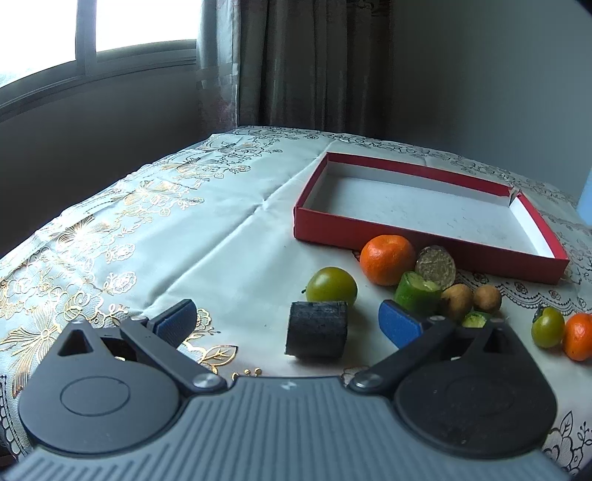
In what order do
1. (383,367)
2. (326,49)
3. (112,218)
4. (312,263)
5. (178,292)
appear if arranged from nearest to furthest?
(383,367)
(178,292)
(312,263)
(112,218)
(326,49)

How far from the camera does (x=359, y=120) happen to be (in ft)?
3.848

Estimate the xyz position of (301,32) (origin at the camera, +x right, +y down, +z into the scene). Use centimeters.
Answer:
(4.0, -66.0, 72.5)

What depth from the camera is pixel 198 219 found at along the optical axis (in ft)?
0.982

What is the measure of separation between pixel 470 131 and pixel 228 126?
1018 millimetres

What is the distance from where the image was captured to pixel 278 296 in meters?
0.205

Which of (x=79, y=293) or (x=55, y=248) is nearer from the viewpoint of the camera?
(x=79, y=293)

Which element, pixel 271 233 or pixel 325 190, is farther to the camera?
pixel 325 190

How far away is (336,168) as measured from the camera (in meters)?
0.400

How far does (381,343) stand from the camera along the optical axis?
166 mm

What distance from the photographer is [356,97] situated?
3.662 ft

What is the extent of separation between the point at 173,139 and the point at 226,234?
27.06 inches

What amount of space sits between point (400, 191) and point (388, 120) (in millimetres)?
1091

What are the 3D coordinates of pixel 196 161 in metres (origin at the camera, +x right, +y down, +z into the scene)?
(-0.167, -0.132, 0.469)

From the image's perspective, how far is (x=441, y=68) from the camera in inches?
37.05

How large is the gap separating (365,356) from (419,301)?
0.051m

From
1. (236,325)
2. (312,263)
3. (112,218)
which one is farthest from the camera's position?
(112,218)

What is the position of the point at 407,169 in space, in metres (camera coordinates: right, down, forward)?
(0.175, -0.096, 0.373)

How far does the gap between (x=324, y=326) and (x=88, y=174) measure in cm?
84.6

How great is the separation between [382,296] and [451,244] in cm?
8.1

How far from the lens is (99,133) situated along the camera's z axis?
0.640 m

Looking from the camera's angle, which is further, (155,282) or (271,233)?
(271,233)

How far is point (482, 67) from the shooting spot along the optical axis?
31.33 inches
